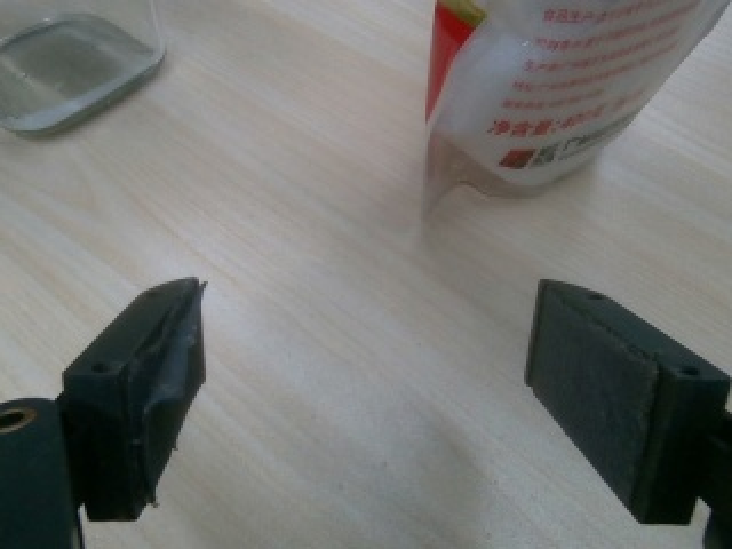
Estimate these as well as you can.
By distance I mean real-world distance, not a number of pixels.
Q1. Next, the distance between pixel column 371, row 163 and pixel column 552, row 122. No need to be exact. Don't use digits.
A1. six centimetres

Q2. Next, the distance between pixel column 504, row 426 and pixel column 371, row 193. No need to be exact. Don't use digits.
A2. nine centimetres

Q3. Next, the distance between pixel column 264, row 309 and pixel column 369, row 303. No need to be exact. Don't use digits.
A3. three centimetres

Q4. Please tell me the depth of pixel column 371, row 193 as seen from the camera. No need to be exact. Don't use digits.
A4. seventeen centimetres

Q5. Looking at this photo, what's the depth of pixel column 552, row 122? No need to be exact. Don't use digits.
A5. fourteen centimetres

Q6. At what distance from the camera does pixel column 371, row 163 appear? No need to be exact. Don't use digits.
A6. eighteen centimetres

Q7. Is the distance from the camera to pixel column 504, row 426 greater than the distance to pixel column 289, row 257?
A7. no

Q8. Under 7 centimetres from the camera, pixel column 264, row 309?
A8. no

